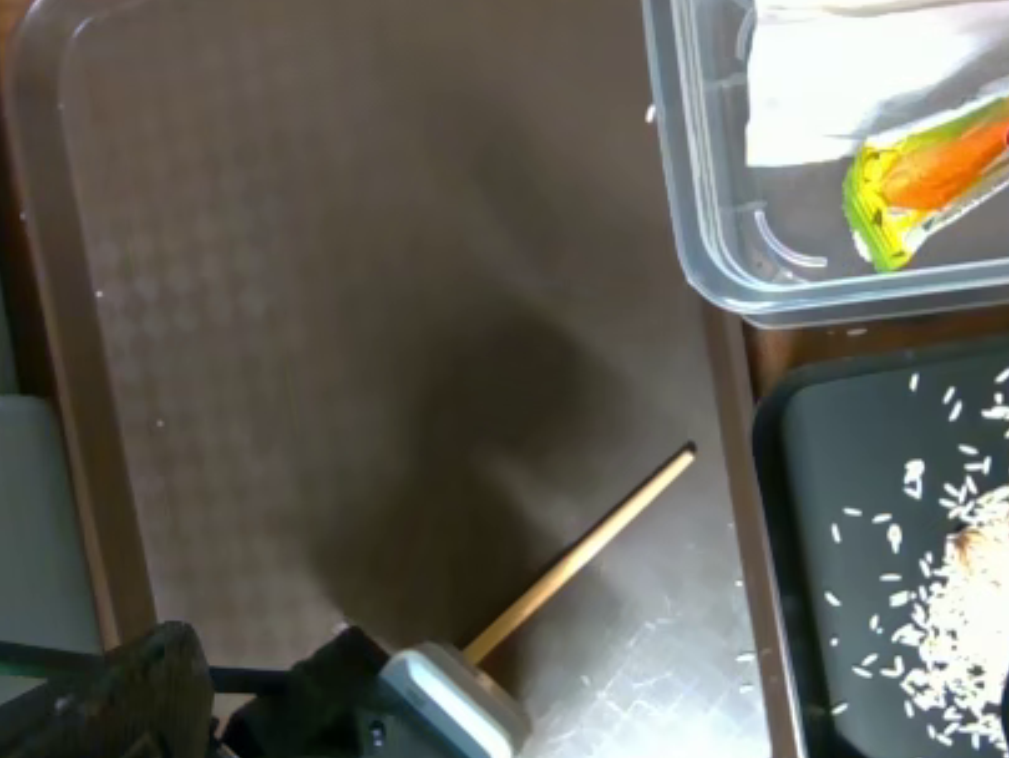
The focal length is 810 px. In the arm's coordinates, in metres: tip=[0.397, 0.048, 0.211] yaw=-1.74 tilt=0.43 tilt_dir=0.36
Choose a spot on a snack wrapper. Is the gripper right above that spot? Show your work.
Snack wrapper: pixel (942, 160)
Spot straight below the gripper: (727, 466)
Offset right in the picture ≈ 0.069 m
Offset up in the picture ≈ 0.103 m
Picture right, in the arm's axes = (cos(yaw), sin(yaw)) = (cos(-1.74), sin(-1.74)) = (-0.168, -0.986)
Picture up, in the arm's axes = (-sin(yaw), cos(yaw)) = (0.986, -0.168)
Move = offset right × picture right + offset up × picture up = 0.069 × (-0.168, -0.986) + 0.103 × (0.986, -0.168) = (0.090, -0.085) m
Target = tip + move = (0.397, 0.048) + (0.090, -0.085) = (0.487, -0.037) m
Length of the move = √(0.090² + (-0.085)²) = 0.124 m
Lined up (within 0.02 m)? 0.124 ≥ 0.02, so no
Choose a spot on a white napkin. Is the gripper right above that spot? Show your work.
White napkin: pixel (888, 33)
Spot straight below the gripper: (727, 466)
Offset right in the picture ≈ 0.051 m
Offset up in the picture ≈ 0.145 m
Picture right, in the arm's axes = (cos(yaw), sin(yaw)) = (cos(-1.74), sin(-1.74)) = (-0.168, -0.986)
Picture up, in the arm's axes = (-sin(yaw), cos(yaw)) = (0.986, -0.168)
Move = offset right × picture right + offset up × picture up = 0.051 × (-0.168, -0.986) + 0.145 × (0.986, -0.168) = (0.134, -0.075) m
Target = tip + move = (0.397, 0.048) + (0.134, -0.075) = (0.531, -0.027) m
Length of the move = √(0.134² + (-0.075)²) = 0.154 m
Lined up (within 0.02 m)? 0.154 ≥ 0.02, so no
